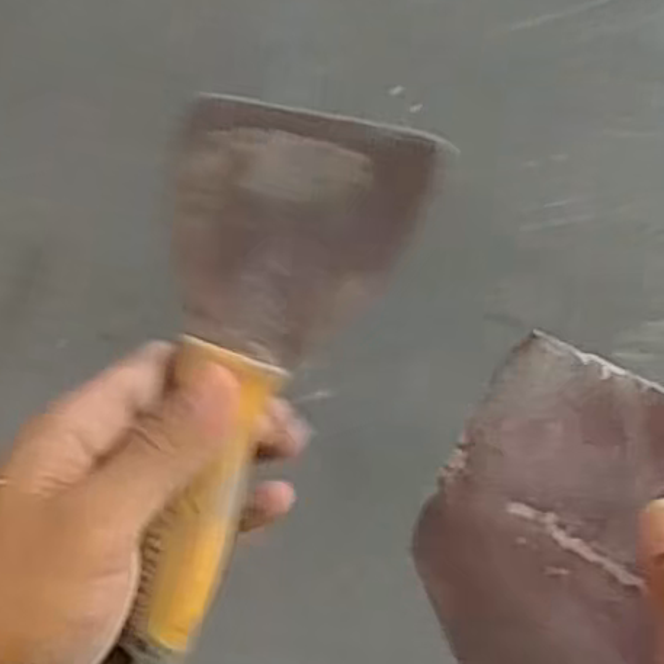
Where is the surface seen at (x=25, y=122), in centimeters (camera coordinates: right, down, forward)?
(-11.1, -7.6, 34.8)

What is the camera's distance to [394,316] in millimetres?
367

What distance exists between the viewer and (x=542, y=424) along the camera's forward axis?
1.002 feet

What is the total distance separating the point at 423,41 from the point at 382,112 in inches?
1.08

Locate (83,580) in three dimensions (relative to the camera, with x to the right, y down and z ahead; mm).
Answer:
(-64, 64, 251)

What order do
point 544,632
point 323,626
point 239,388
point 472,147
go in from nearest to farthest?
point 239,388, point 544,632, point 472,147, point 323,626

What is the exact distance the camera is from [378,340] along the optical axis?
1.218ft

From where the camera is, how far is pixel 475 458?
1.035 feet

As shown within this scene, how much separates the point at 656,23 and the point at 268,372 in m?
0.178

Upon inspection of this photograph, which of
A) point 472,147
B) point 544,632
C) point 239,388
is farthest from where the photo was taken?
point 472,147

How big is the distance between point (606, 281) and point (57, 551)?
219 millimetres

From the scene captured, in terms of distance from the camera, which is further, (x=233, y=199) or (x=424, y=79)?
(x=424, y=79)

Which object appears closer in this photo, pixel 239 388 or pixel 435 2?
pixel 239 388

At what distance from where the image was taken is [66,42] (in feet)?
1.115

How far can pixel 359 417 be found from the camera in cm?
38.2

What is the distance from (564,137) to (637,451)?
116mm

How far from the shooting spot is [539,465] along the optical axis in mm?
307

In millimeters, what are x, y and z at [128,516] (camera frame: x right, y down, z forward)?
(-55, 49, 261)

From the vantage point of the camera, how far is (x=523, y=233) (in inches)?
13.98

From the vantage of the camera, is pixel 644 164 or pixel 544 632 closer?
pixel 544 632

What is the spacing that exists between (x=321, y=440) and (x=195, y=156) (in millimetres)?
128

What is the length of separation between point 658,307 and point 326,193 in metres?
0.149

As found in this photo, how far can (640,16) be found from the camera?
1.090 feet
